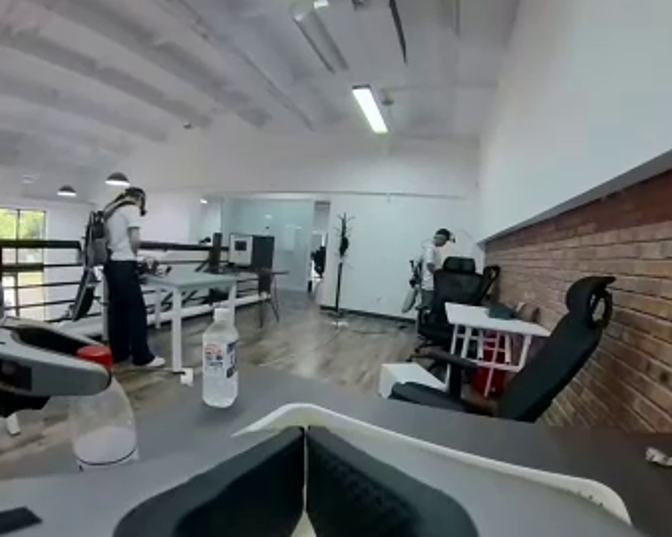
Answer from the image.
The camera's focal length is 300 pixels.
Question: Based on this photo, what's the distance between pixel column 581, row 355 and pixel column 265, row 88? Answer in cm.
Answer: approximately 466.7 centimetres

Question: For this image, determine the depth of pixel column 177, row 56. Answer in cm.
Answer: approximately 326.6 centimetres

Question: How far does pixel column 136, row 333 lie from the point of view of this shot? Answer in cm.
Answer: approximately 227.0 centimetres

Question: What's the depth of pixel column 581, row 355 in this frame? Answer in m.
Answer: approximately 0.714 metres

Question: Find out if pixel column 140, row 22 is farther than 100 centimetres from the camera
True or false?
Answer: true

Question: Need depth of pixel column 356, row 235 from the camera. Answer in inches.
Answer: approximately 202.9 inches

